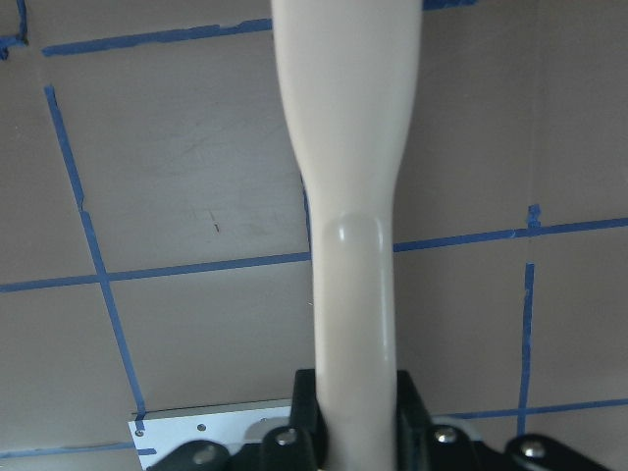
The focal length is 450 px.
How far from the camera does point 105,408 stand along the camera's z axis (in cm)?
57.5

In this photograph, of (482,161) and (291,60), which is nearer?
(291,60)

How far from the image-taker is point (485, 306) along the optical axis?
20.86 inches

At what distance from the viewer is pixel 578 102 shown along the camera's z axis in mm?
452

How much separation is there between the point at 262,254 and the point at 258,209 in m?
0.052

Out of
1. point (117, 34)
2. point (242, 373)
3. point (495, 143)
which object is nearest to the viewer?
point (117, 34)

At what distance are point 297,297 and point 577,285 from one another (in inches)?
12.64

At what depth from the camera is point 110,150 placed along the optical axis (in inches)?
18.32

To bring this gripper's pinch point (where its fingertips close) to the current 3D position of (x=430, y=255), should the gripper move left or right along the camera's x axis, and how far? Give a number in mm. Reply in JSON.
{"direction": "right", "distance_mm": 114}

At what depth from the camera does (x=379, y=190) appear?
4.86 inches

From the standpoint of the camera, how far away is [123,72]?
0.440m

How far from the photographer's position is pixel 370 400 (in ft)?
0.418

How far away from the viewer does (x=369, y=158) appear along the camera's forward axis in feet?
0.396

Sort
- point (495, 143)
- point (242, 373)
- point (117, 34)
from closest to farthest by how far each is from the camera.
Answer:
1. point (117, 34)
2. point (495, 143)
3. point (242, 373)

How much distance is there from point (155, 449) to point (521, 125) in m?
0.578

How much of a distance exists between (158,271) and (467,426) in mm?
431

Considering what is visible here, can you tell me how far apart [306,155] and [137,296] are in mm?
453

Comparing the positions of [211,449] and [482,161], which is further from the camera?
[482,161]

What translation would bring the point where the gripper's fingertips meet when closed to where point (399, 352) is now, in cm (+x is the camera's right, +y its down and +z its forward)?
(8.8, 8.2, 39.0)

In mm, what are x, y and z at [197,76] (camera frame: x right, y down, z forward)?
(-115, -156, 442)

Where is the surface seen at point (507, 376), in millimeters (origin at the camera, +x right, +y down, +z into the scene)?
(236, 172, 563)

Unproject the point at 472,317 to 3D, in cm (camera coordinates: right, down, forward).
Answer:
(18.3, 9.4, 53.4)

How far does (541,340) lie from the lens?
0.545 metres

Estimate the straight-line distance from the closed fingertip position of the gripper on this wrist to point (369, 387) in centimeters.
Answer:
3.7

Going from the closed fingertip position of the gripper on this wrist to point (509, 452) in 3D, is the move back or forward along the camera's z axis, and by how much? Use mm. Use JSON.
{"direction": "back", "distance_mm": 54}

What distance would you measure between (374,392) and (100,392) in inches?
21.44

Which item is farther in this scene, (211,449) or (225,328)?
(225,328)
